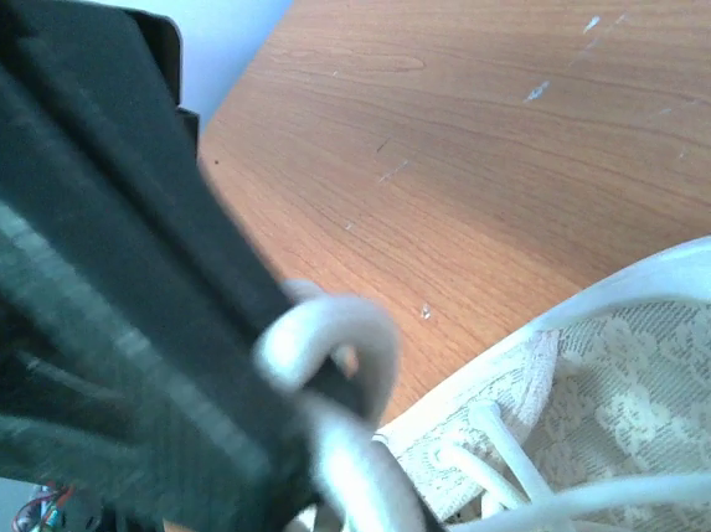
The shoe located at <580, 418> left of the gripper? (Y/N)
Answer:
N.
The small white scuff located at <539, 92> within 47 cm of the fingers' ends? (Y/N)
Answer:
Y.
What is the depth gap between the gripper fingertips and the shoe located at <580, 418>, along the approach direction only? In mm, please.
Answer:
33
